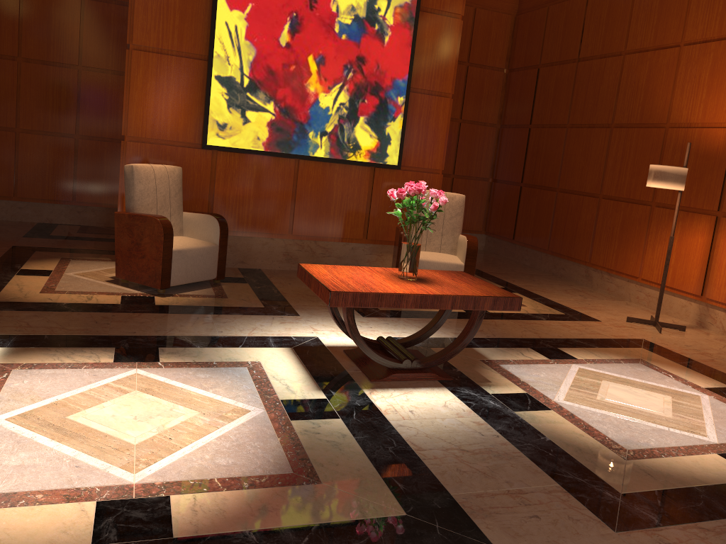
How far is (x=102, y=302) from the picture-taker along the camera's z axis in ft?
14.7

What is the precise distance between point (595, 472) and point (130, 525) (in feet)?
6.24

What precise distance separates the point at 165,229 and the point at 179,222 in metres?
0.66

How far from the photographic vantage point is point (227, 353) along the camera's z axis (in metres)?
3.72

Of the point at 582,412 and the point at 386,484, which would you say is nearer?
the point at 386,484

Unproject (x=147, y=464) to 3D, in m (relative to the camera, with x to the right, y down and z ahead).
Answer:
(-0.82, 0.83, 2.38)

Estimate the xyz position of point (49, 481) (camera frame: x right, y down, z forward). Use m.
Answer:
(-1.10, 0.82, 2.20)

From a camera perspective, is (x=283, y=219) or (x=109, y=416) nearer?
(x=109, y=416)

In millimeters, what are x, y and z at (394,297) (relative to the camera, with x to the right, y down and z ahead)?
(169, 269, 3362)

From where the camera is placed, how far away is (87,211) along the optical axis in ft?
25.3

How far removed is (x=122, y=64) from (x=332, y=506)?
6.70 metres

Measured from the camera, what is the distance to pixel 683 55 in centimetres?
620

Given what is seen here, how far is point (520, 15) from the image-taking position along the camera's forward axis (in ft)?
29.4

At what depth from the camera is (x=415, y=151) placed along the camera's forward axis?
6.57 m

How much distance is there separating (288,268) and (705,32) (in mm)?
4621

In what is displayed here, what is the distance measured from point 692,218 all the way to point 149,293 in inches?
196

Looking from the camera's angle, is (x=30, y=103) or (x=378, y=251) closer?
(x=378, y=251)

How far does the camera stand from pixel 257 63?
583 cm

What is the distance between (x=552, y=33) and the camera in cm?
822

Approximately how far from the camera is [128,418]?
2737 millimetres

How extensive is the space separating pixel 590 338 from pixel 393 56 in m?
3.27

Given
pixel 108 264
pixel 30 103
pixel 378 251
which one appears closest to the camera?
pixel 108 264

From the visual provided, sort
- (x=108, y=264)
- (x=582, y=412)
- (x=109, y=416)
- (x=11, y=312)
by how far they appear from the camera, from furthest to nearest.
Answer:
(x=108, y=264) > (x=11, y=312) > (x=582, y=412) > (x=109, y=416)
